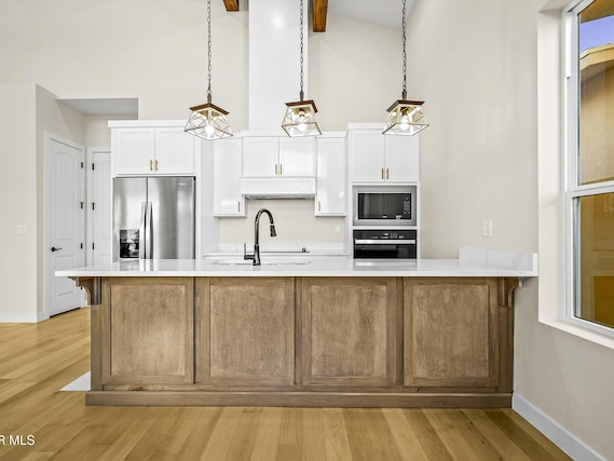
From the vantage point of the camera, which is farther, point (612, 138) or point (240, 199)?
point (240, 199)

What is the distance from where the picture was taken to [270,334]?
254 centimetres

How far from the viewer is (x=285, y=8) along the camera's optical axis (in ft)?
16.4

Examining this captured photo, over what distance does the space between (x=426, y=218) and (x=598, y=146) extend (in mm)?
2401

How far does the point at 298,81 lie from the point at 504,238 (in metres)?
3.40

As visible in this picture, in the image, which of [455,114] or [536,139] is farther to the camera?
[455,114]

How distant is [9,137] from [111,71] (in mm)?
1546

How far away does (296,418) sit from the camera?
7.78ft

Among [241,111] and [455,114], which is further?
[241,111]

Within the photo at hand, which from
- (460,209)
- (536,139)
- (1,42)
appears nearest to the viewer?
(536,139)

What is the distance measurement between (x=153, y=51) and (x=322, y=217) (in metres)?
3.26

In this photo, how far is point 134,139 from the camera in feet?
15.5

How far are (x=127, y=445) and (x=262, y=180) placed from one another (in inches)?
129

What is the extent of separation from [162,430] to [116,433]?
0.82 feet

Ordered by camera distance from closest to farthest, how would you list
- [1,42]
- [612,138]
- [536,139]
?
[612,138] < [536,139] < [1,42]

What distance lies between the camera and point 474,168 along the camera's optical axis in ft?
9.92

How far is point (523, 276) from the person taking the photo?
7.75 ft

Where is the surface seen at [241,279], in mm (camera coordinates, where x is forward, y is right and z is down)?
(2551, -424, 313)

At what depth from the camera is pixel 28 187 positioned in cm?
495

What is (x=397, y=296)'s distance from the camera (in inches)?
99.7

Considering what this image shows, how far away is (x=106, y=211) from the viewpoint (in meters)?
6.05

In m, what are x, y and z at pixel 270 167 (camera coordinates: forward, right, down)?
(4.83, -0.45, -0.76)

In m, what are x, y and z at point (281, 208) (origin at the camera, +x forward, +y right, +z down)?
(5.32, -0.35, -0.29)
